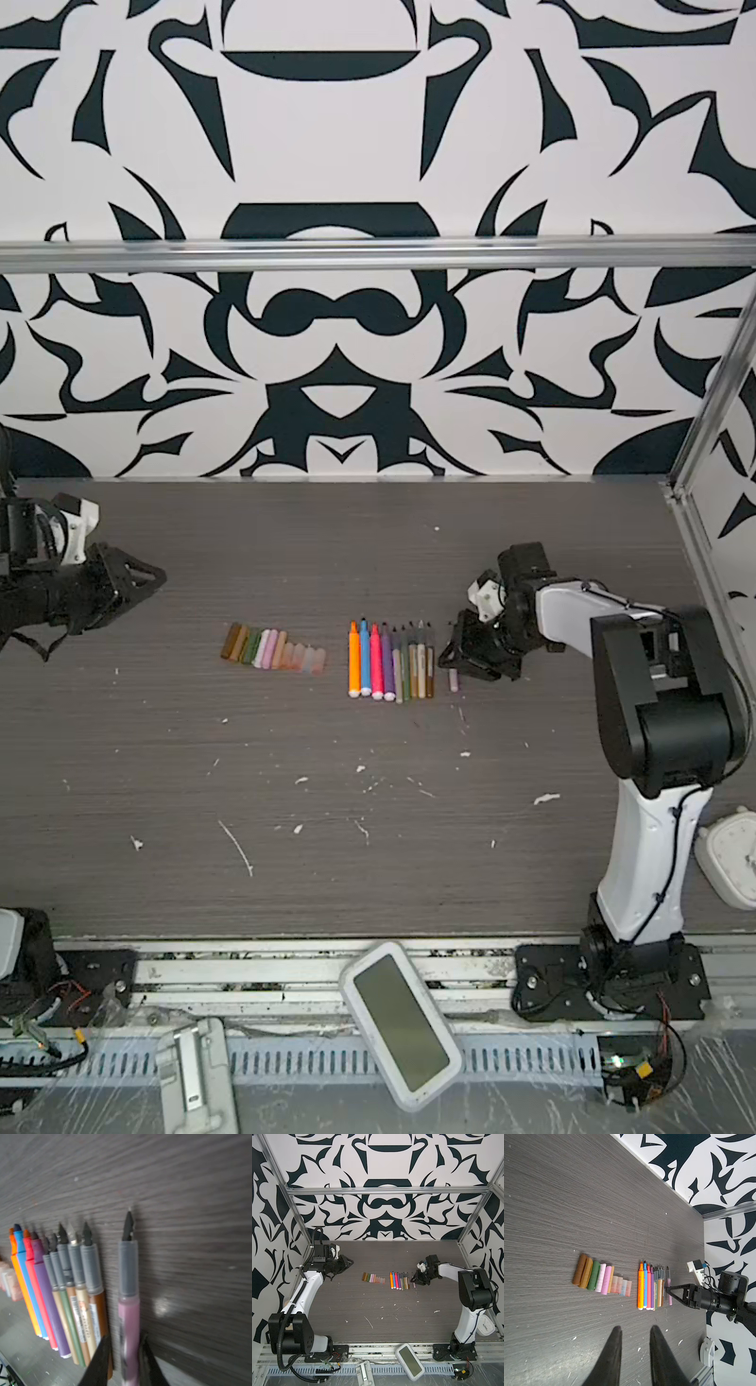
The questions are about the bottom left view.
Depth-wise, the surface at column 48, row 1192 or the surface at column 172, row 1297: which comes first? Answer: surface at column 172, row 1297
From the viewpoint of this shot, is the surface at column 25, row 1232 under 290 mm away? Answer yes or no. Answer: yes
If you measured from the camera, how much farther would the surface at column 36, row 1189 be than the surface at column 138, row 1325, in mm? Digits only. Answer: 34
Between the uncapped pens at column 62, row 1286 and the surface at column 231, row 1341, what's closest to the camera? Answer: surface at column 231, row 1341
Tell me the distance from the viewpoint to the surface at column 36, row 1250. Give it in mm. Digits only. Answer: 121
